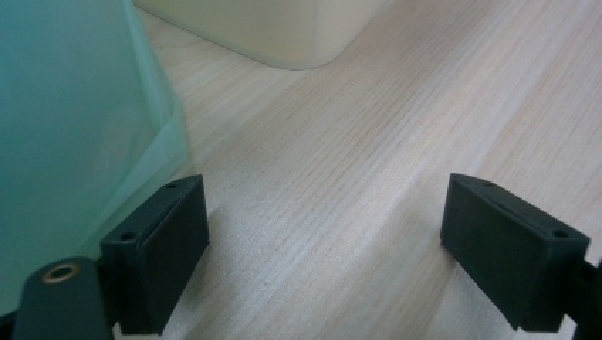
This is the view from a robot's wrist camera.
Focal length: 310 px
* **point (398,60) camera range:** 145 millimeters
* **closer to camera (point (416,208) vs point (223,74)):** Point (416,208)
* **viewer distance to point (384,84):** 137 millimeters
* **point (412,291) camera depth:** 94 millimeters
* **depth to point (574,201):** 110 millimeters
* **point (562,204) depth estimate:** 109 millimeters
